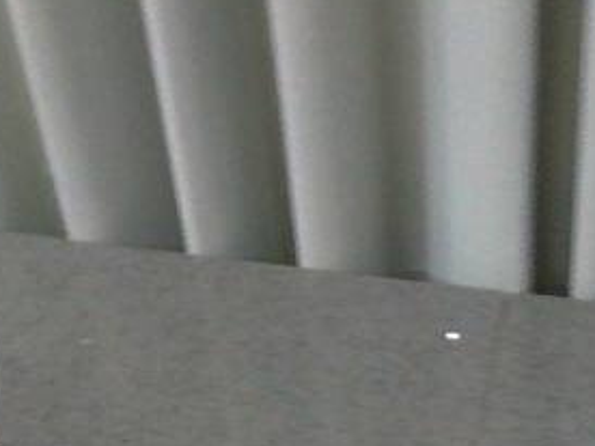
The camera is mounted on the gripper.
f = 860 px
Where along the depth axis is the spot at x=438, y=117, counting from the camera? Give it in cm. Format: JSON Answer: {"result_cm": 52.8}
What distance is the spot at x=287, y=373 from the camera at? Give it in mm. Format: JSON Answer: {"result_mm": 503}
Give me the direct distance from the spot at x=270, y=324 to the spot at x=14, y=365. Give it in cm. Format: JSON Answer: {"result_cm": 16.2}
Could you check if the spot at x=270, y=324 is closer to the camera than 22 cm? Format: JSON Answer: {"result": false}
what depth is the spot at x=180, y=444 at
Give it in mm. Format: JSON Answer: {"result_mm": 462}
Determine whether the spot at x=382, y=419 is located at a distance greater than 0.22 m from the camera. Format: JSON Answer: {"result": true}
